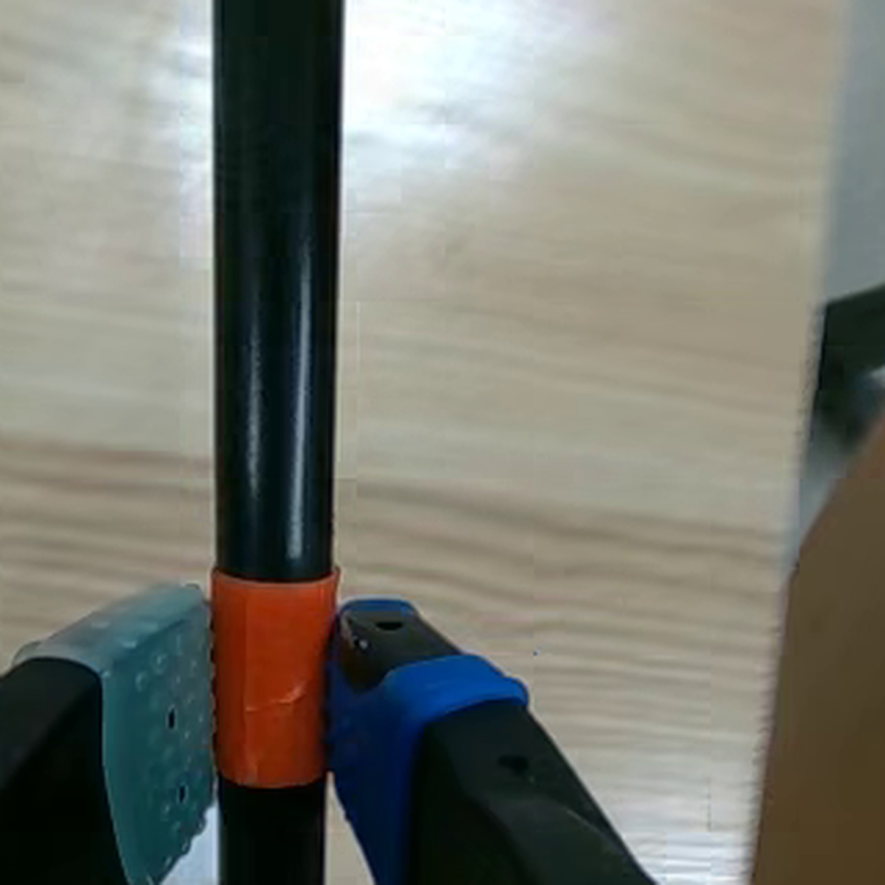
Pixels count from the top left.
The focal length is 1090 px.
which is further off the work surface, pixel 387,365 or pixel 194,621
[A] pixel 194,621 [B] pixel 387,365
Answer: A
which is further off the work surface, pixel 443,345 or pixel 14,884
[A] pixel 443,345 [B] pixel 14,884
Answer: B
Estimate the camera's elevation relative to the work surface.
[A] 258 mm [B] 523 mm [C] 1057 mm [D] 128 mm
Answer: A
